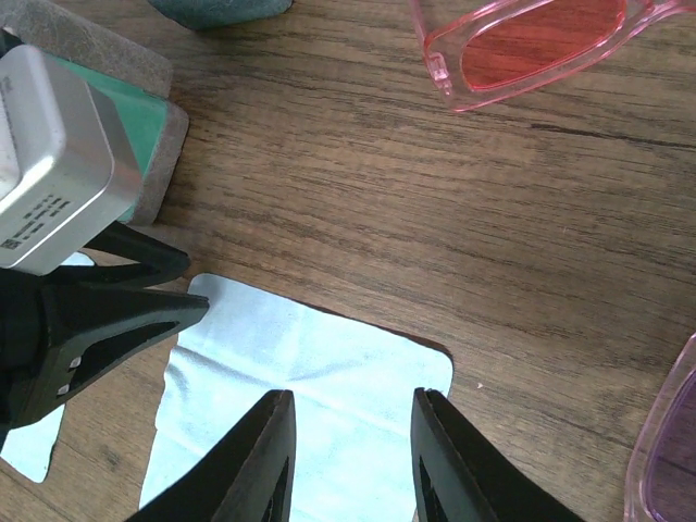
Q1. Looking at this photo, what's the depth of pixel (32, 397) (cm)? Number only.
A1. 14.1

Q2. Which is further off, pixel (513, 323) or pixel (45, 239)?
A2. pixel (513, 323)

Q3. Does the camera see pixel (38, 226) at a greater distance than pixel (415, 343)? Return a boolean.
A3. False

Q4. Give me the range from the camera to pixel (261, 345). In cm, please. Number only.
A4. 19.9

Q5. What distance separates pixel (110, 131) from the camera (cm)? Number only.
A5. 10.9

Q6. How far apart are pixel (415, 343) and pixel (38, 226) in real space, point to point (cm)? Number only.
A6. 13.3

